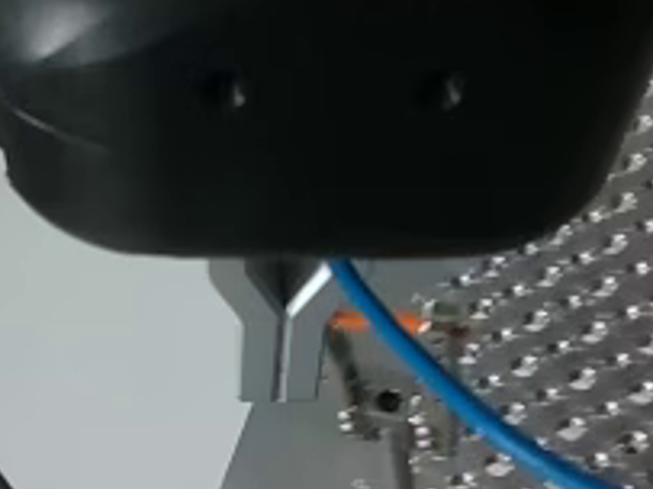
From the lens, the surface at [258, 477] is about 14 inches away.
In camera coordinates, the surface at [53, 316] has a depth of 49 inches.
Checking the surface at [184, 355] against the surface at [612, 458], the farther from the camera turns out to be the surface at [184, 355].
Seen from the camera, the surface at [104, 371] lies at a depth of 46 inches.
The range from the camera to the surface at [98, 416] is 45 inches.
